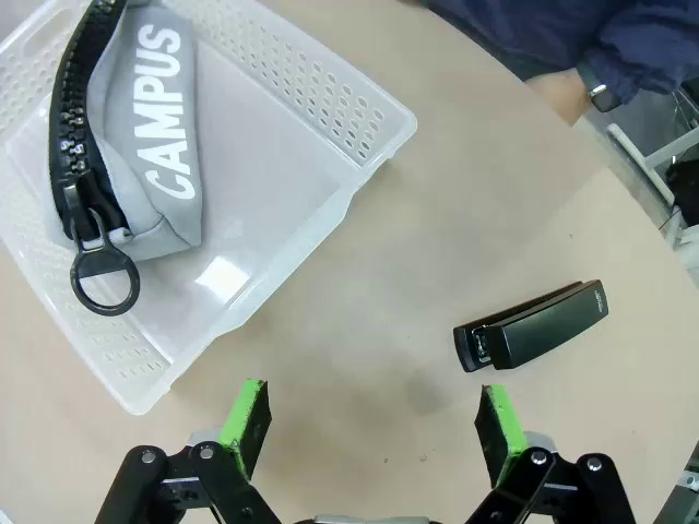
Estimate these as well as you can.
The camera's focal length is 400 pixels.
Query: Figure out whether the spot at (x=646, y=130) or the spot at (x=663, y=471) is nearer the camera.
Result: the spot at (x=663, y=471)
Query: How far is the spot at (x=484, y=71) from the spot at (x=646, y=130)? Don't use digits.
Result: one hundred fifty-one centimetres
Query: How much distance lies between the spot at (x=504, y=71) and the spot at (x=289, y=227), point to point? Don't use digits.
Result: twenty-five centimetres
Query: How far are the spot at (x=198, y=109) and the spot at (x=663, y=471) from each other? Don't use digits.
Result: fifty-four centimetres
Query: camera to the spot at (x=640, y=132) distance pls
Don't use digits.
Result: one hundred twenty-four centimetres
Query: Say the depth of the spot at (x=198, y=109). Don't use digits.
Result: twenty-seven centimetres
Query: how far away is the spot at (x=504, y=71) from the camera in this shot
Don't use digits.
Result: thirty-one centimetres
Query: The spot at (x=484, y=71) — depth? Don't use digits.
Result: thirty-one centimetres
